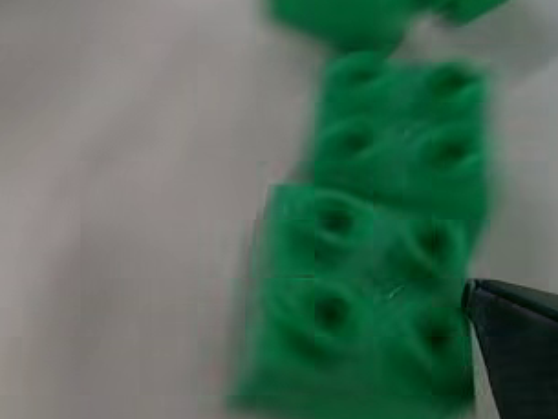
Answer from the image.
Looking at this photo, would you say the surface at (410,171) is nearer to the camera than the surface at (300,302)? (Y/N)
=> N.
the depth at the surface at (350,44)? Report lengths in inches.
=> The surface at (350,44) lies at roughly 6.6 in from the camera.
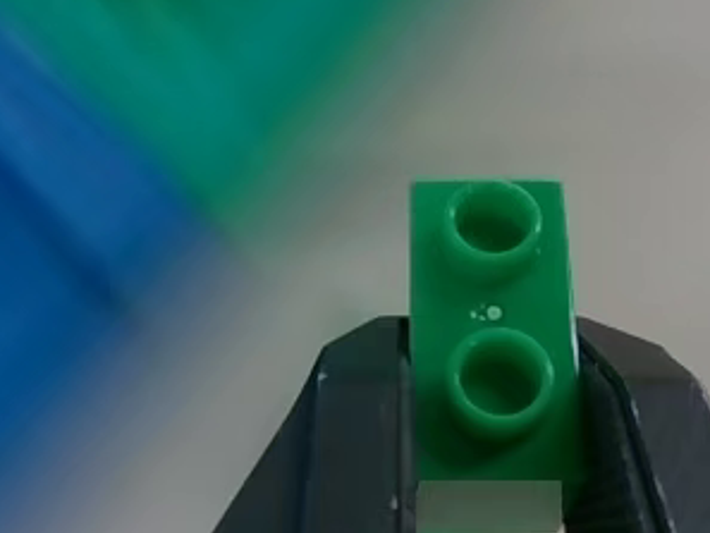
Looking at this photo, would you say the surface at (515,271) is nearer to the camera than the surface at (333,503)? (Y/N)
=> N.
the depth at the surface at (567,335)? Report lengths in inches.
=> The surface at (567,335) lies at roughly 3.4 in from the camera.
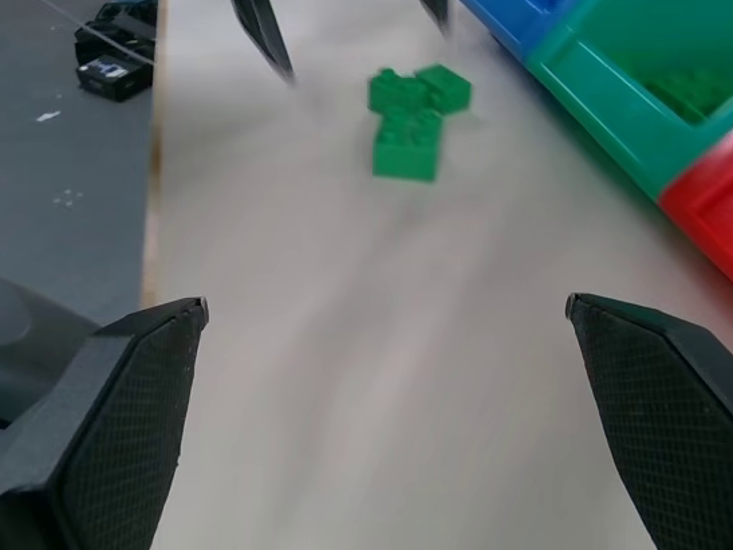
Looking at this photo, would you say the surface at (331,323) is nearer to the camera than the surface at (408,201)? (Y/N)
=> Y.
the depth at the surface at (318,344)? Report lengths in inches.
=> The surface at (318,344) lies at roughly 7.7 in from the camera.
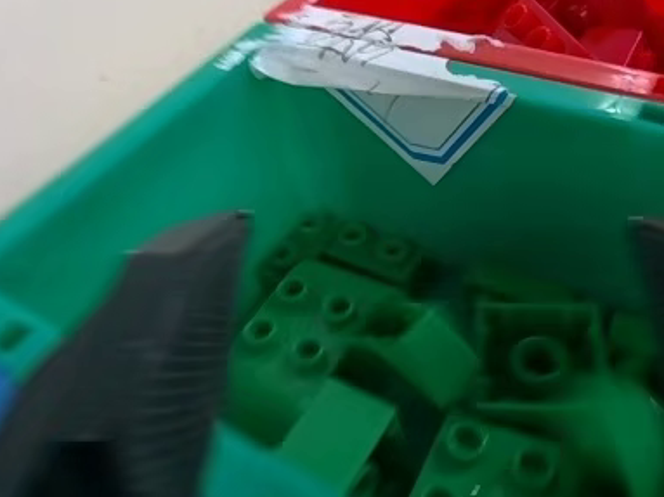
the depth at the surface at (387,413)? Report lengths in inches.
=> The surface at (387,413) lies at roughly 6.4 in from the camera.
